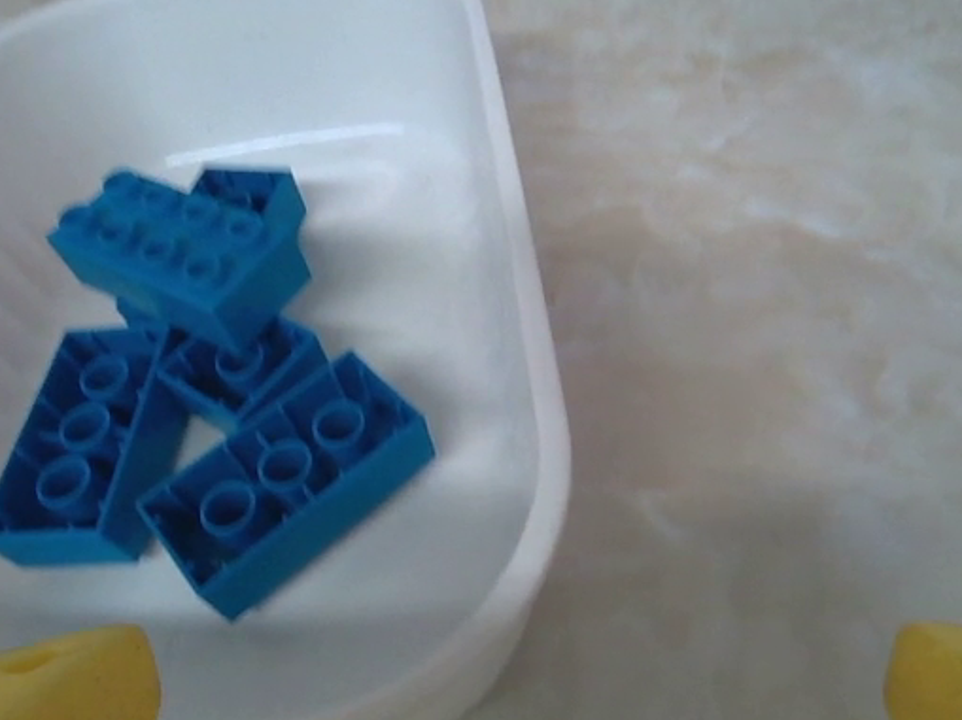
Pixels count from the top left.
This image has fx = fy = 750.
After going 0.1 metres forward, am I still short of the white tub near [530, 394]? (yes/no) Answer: No.
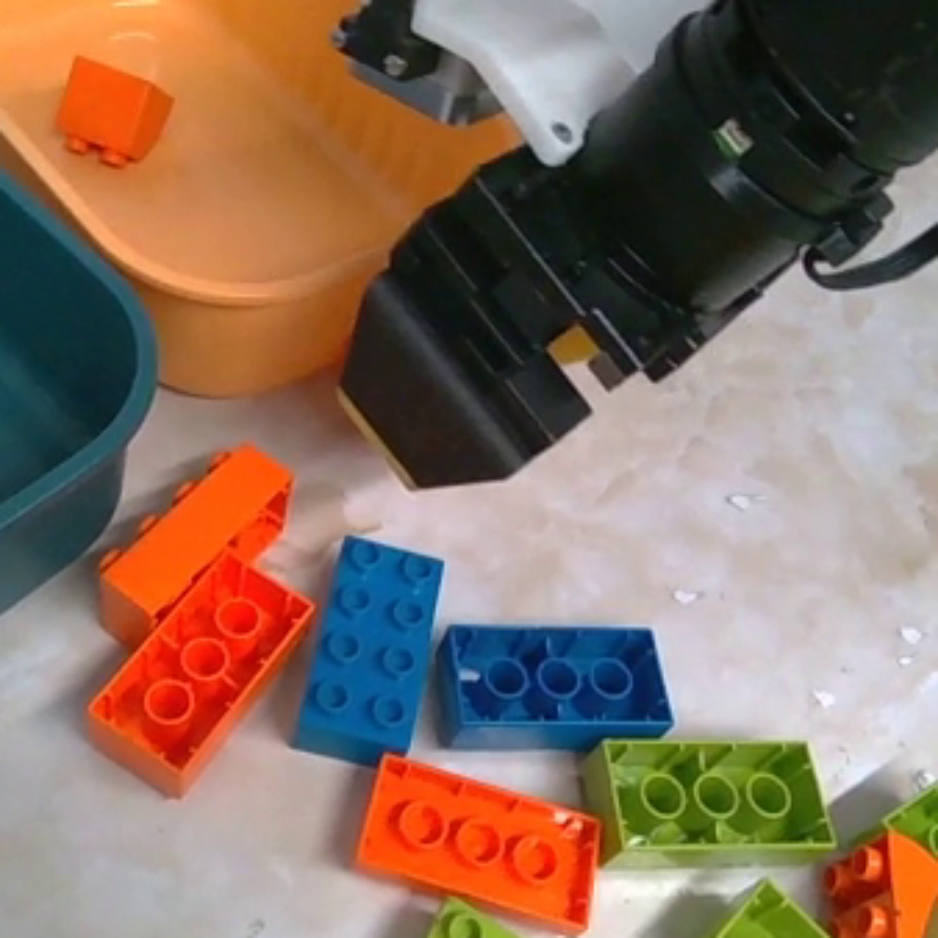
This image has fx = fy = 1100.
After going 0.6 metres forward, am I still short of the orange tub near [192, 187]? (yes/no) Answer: No.
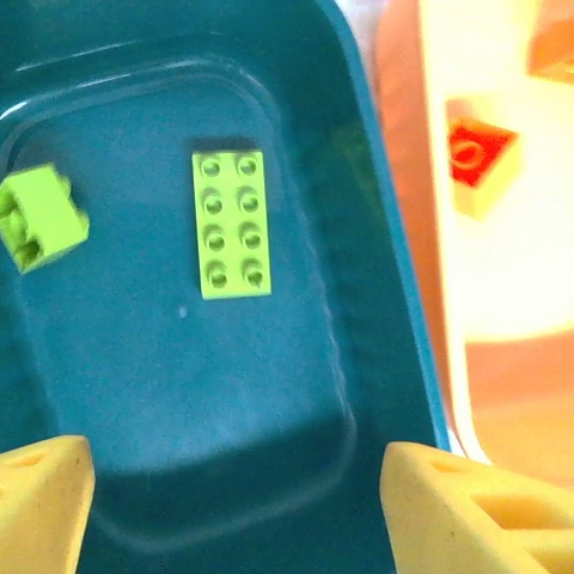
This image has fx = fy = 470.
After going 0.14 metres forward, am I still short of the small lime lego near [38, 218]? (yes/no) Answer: No.
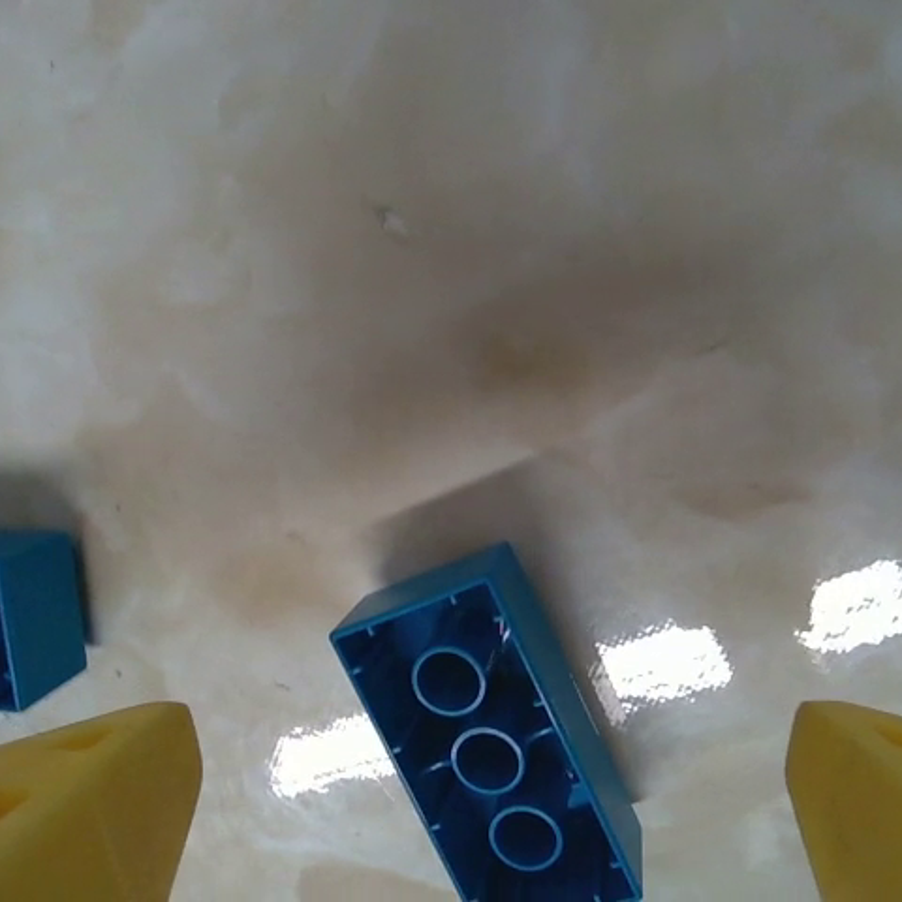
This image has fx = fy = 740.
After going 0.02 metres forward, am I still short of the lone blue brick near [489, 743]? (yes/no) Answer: Yes.
